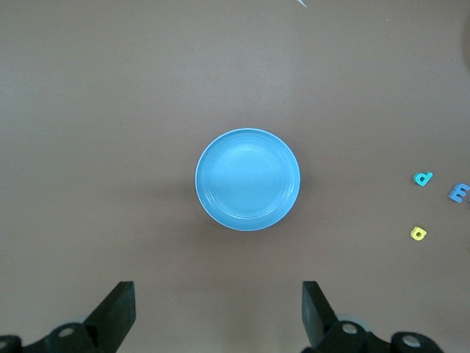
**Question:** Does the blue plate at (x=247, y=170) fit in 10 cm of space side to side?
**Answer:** No.

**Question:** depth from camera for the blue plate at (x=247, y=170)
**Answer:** 55.1 cm.

